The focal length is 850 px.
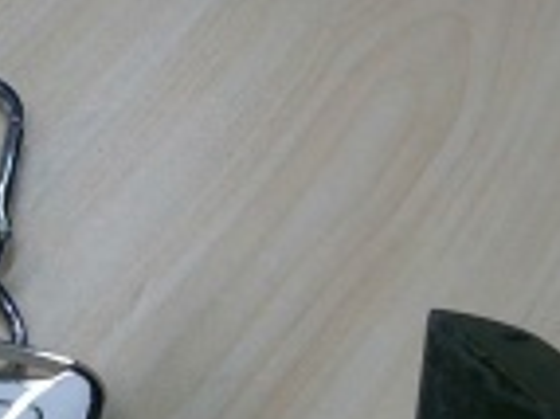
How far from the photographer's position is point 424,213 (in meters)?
0.190

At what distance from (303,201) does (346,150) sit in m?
0.017

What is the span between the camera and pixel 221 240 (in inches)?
6.95

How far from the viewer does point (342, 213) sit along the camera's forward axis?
186mm

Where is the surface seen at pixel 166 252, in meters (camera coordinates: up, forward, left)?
(-0.009, 0.172, 0.023)

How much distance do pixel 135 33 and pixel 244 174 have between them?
4.4 cm

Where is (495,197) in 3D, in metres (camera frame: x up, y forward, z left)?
(0.002, 0.196, -0.045)

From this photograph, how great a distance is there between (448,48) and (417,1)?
0.049 ft

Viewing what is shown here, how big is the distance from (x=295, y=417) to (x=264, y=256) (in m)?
0.034

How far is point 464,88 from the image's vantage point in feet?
0.688

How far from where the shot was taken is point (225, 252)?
0.175 m

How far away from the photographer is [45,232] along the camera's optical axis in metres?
0.168

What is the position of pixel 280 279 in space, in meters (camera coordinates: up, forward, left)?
(-0.014, 0.175, 0.001)

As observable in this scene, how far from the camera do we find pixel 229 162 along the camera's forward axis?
7.34 inches

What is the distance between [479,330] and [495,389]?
1.2 cm

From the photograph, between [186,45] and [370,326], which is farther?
[186,45]

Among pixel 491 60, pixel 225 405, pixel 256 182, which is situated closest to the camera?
pixel 225 405

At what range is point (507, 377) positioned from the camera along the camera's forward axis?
8.8cm

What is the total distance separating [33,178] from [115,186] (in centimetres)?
1.7

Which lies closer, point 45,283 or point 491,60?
point 45,283

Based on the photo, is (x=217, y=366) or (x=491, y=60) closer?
(x=217, y=366)

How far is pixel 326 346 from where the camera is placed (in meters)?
0.170

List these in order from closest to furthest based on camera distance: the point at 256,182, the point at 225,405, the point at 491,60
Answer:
the point at 225,405
the point at 256,182
the point at 491,60
